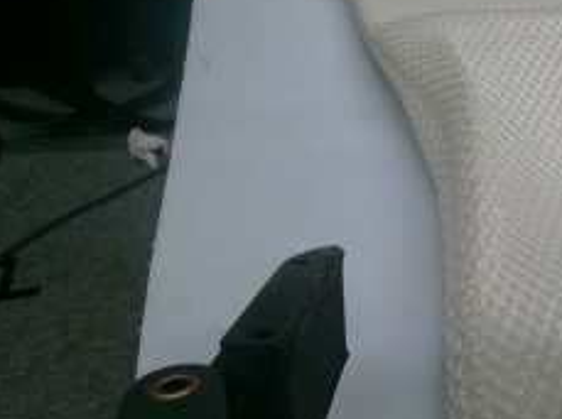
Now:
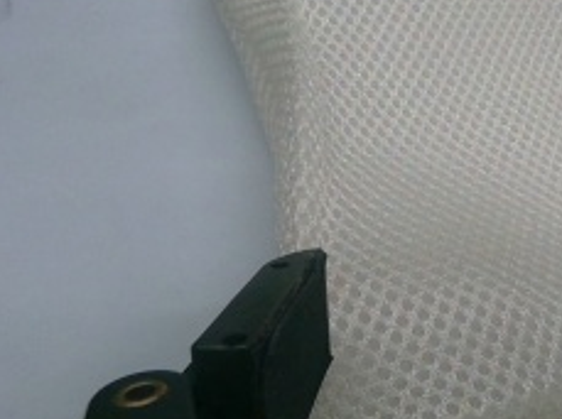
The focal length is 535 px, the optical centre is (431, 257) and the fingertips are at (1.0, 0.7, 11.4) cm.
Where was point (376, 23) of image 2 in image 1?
[524, 74]
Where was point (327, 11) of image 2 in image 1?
[483, 63]
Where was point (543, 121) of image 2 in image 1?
out of view
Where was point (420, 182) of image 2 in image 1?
out of view
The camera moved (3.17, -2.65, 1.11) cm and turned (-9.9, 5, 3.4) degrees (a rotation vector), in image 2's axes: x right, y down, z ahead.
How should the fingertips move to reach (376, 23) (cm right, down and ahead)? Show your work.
Same point in image 1: (524, 74)
Lens distortion: small
With the camera's turn undone = (524, 74) rotated by (9.9, -5, -3.4) degrees = (467, -39)
Shift in x = 467 - 376 = 91 px
Pixels from centre = 467 - 431 = 36 px
Depth = (focal length * move right - pixels from centre * move ahead) / shift = (535 * 3.17 - 36 * 1.11) / 91 = (1695.95 - 39.96) / 91 = 1655.99 / 91 = 18.2 cm
Right of the camera = (x - centre x) * depth / focal length = (376 - 431) * 18.2 / 535 = -1.9 cm
Down from the camera = (y - centre y) * depth / focal length = (23 - 257) * 18.2 / 535 = -8.0 cm
From the fingertips = (right, down, depth) - fingertips = (-1.9, -8.0, 18.2) - (1.0, 0.7, 11.4) = (-2.9, -8.7, 6.8) cm
Is that point where the fingertips would close? no
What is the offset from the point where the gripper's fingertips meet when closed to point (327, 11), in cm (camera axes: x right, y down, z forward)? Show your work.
Same point in image 1: (483, 63)
Lens distortion: small
With the camera's turn undone = (483, 63) rotated by (9.9, -5, -3.4) degrees = (423, -50)
Shift in x = 423 - 327 = 96 px
Pixels from centre = 423 - 431 = -8 px
Depth = (focal length * move right - pixels from centre * move ahead) / shift = (535 * 3.17 - (-8) * 1.11) / 96 = (1695.95 - (-8.88)) / 96 = 1704.83 / 96 = 17.8 cm
Right of the camera = (x - centre x) * depth / focal length = (327 - 431) * 17.8 / 535 = -3.5 cm
Down from the camera = (y - centre y) * depth / focal length = (11 - 257) * 17.8 / 535 = -8.2 cm
From the fingertips = (right, down, depth) - fingertips = (-3.5, -8.2, 17.8) - (1.0, 0.7, 11.4) = (-4.5, -8.9, 6.4) cm
Is that point where the fingertips would close? no
